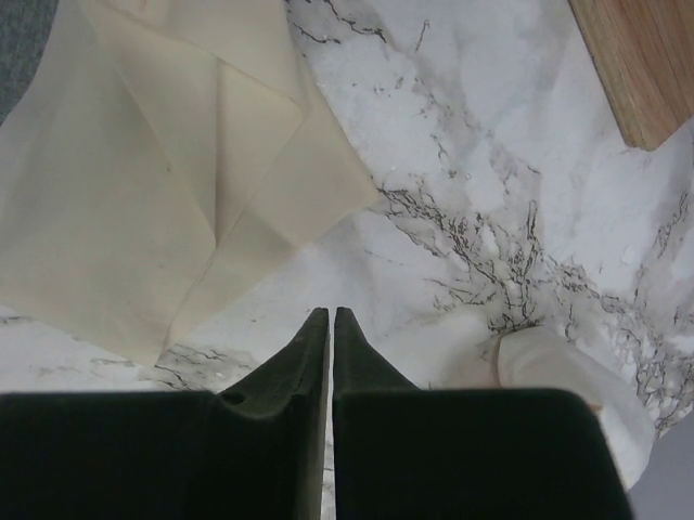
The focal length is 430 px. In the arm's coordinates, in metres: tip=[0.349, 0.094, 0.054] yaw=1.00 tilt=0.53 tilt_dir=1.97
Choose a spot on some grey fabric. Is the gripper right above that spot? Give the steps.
Grey fabric: at (25, 18)
Where the gripper would land: (306, 271)
Gap right in the image ≈ -0.077 m
Gap up in the image ≈ 0.093 m
Image right, in the arm's axes = (cos(yaw), sin(yaw)) = (cos(1.00), sin(1.00)) = (0.540, 0.841)
Image up, in the arm's axes = (-sin(yaw), cos(yaw)) = (-0.841, 0.540)
Move = gap right · image right + gap up · image up = -0.077 · (0.540, 0.841) + 0.093 · (-0.841, 0.540) = (-0.120, -0.015) m
Target = tip + move = (0.349, 0.094) + (-0.120, -0.015) = (0.229, 0.079) m
Distance to move = √((-0.120)² + (-0.015)²) = 0.121 m
Lined up (within 0.02 m)? 0.121 ≥ 0.02, so no
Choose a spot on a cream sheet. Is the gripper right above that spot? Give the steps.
Cream sheet: at (177, 154)
Where the gripper would land: (306, 271)
Gap right in the image ≈ -0.043 m
Gap up in the image ≈ 0.053 m
Image right, in the arm's axes = (cos(yaw), sin(yaw)) = (cos(1.00), sin(1.00)) = (0.540, 0.841)
Image up, in the arm's axes = (-sin(yaw), cos(yaw)) = (-0.841, 0.540)
Move = gap right · image right + gap up · image up = -0.043 · (0.540, 0.841) + 0.053 · (-0.841, 0.540) = (-0.068, -0.008) m
Target = tip + move = (0.349, 0.094) + (-0.068, -0.008) = (0.281, 0.086) m
Distance to move = √((-0.068)² + (-0.008)²) = 0.068 m
Lined up (within 0.02 m)? 0.068 ≥ 0.02, so no
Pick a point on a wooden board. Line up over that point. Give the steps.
Wooden board: at (640, 40)
Where the gripper would land: (306, 271)
Gap right in the image ≈ 0.136 m
Gap up in the image ≈ 0.088 m
Image right, in the arm's axes = (cos(yaw), sin(yaw)) = (cos(1.00), sin(1.00)) = (0.540, 0.841)
Image up, in the arm's axes = (-sin(yaw), cos(yaw)) = (-0.841, 0.540)
Move = gap right · image right + gap up · image up = 0.136 · (0.540, 0.841) + 0.088 · (-0.841, 0.540) = (-0.001, 0.162) m
Target = tip + move = (0.349, 0.094) + (-0.001, 0.162) = (0.348, 0.256) m
Distance to move = √((-0.001)² + 0.162²) = 0.162 m
Lined up before moving (within 0.02 m)? 0.162 ≥ 0.02, so no
